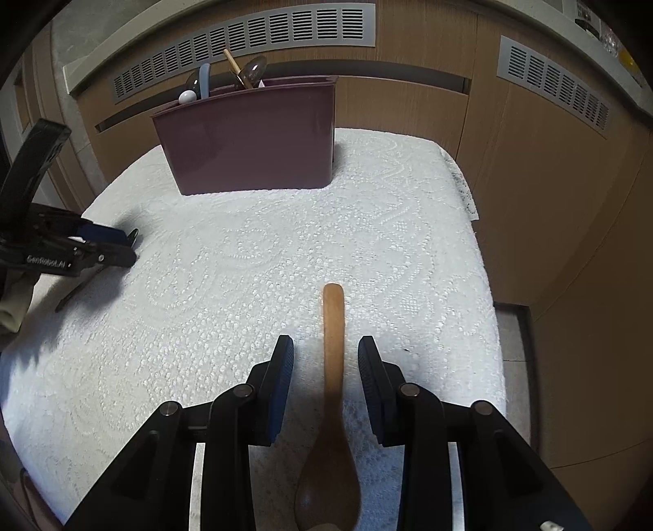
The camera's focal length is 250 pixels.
<question>I want to know how far the cloth-covered table seen at (449, 245) is from the mauve utensil holder seen at (253, 139).</question>
<answer>18.9 cm</answer>
<question>How far do you reckon the wooden spoon seen at (334, 368) is from the spot at pixel (263, 102)?</question>
<answer>20.1 cm</answer>
<question>Distance of the mauve utensil holder seen at (253, 139) from the lens?</question>
<answer>19.2 cm</answer>
<question>Which has the larger depth value, the wooden spoon seen at (334, 368) or the cloth-covered table seen at (449, 245)?</question>
<answer>the cloth-covered table</answer>
<question>Can you measure the spot at pixel (460, 293) to the spot at pixel (116, 267)?</question>
<answer>29.1 cm</answer>
<question>Between the spot at pixel (463, 266) and the spot at pixel (449, 176), what's the distance?</question>
<answer>15.2 cm</answer>
